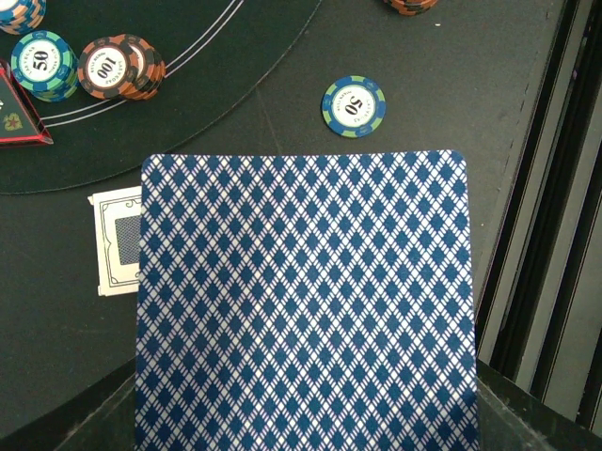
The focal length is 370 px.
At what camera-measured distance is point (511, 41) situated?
0.231 meters

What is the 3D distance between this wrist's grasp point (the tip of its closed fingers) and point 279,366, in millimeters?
30

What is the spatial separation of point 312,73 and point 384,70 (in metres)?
0.046

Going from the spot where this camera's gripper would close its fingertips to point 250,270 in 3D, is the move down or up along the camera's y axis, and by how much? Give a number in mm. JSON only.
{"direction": "up", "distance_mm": 25}

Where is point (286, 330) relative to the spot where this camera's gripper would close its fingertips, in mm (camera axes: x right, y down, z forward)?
(-3, -14, -28)

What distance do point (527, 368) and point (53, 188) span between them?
328 millimetres

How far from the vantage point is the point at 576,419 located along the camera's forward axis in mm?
220

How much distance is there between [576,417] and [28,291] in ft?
1.180

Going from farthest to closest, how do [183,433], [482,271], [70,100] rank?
[70,100] → [482,271] → [183,433]

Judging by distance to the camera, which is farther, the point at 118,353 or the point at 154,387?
the point at 118,353

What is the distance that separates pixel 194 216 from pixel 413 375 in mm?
50

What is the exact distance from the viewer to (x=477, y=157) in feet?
0.755

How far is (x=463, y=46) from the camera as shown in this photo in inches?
9.20

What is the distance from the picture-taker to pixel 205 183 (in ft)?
0.231

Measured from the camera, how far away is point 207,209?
2.76 inches

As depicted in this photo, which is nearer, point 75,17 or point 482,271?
point 482,271

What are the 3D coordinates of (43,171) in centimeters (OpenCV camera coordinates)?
(-17.7, -3.9, 25.0)

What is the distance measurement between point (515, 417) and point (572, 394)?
21.7 cm

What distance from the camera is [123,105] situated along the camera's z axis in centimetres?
24.8

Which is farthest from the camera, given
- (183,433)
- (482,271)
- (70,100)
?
(70,100)

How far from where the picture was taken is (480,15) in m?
0.234

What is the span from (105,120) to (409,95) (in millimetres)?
203

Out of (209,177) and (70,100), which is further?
(70,100)

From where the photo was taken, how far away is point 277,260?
0.069 metres

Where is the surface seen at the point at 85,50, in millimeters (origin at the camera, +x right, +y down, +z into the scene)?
(-139, -114, 233)

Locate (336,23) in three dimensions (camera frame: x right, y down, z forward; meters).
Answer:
(0.023, -0.134, 0.241)

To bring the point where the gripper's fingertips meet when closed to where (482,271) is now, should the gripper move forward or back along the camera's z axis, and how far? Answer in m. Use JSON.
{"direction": "forward", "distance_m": 0.133}
